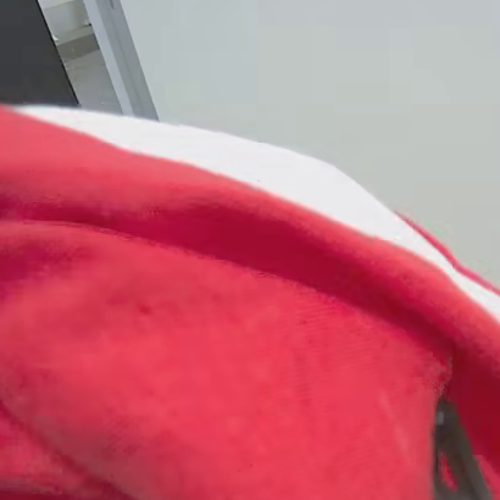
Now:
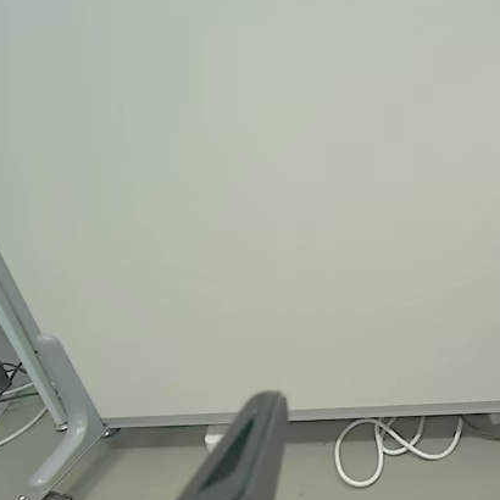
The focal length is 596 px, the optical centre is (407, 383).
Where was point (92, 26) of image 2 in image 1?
out of view
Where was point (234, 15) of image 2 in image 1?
out of view
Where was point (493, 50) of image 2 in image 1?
out of view
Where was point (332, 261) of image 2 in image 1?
out of view
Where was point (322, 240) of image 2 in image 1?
out of view
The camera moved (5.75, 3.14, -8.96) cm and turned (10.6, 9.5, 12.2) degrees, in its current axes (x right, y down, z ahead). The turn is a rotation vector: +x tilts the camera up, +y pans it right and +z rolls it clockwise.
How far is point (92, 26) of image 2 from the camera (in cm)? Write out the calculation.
Same point in image 1: out of view, so can't triangulate
Depth by eye ~ 64.6 cm
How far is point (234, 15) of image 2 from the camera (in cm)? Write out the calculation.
Same point in image 1: out of view, so can't triangulate
Depth by eye ~ 62.1 cm
